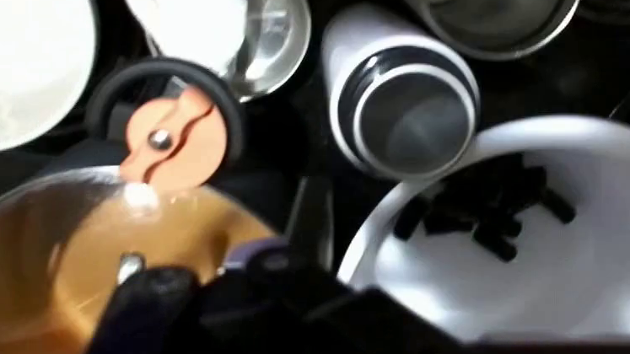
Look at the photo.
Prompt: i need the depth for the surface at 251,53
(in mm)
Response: 467 mm

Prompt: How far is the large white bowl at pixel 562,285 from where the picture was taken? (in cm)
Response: 53.3 cm

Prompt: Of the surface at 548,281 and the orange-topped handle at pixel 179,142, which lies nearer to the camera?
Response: The orange-topped handle at pixel 179,142

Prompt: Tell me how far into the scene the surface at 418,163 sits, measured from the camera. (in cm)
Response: 27.9 cm

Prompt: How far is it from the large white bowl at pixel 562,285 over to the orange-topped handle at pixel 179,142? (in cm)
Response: 37.3 cm

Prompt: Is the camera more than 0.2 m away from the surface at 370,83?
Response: Yes

